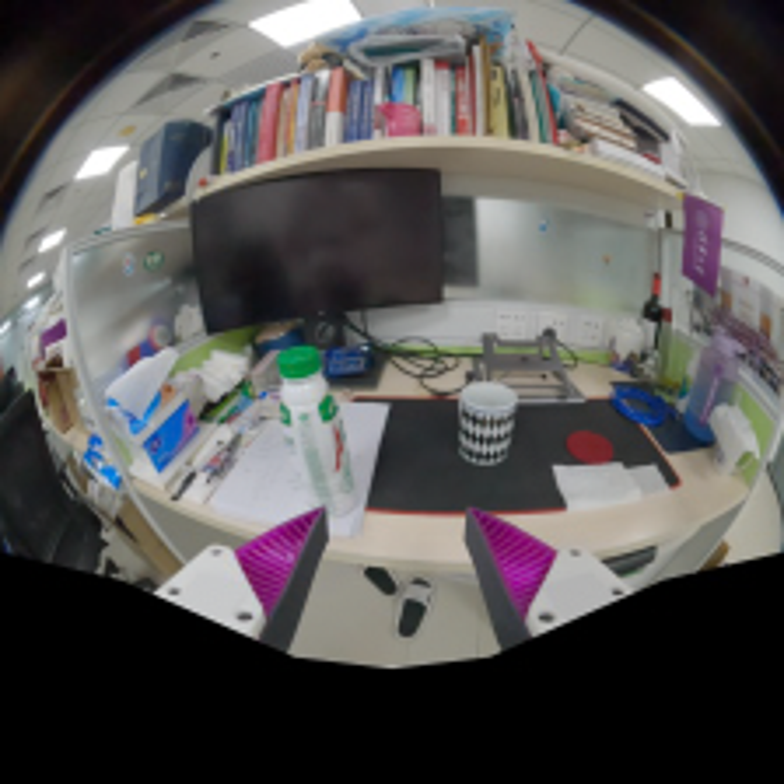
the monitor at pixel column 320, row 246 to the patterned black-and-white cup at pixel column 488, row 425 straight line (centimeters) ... 48.8
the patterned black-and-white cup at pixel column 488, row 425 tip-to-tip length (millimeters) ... 116
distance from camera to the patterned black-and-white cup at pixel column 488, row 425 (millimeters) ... 385
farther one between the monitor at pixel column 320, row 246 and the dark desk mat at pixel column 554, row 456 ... monitor
